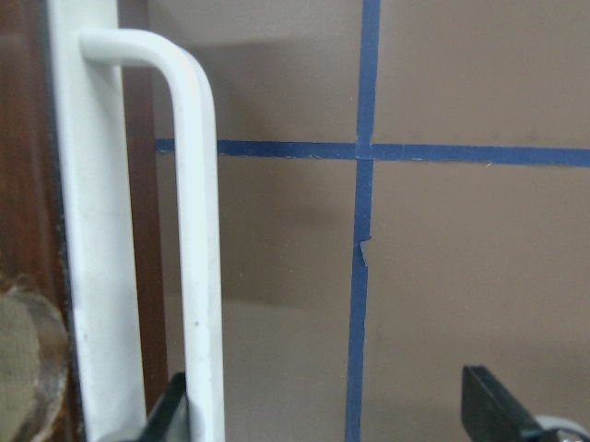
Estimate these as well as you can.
How much farther than the spot at pixel (12, 274) is the spot at pixel (549, 197) from the camera, in inches?
Around 4.2 inches deeper.
Does the spot at pixel (25, 218) or the spot at pixel (381, 300) sit farther from the camera?
The spot at pixel (381, 300) is deeper.
How far away does the white bar handle at (198, 230) sit from the point where this was shot, in inches?
The camera is 5.2 inches from the white bar handle at (198, 230).
Which of the spot at pixel (466, 153) and the spot at pixel (2, 276) is the camera farther from?
My answer is the spot at pixel (466, 153).
From the camera's point of view, is the spot at pixel (329, 159) more than 20 inches away?
No
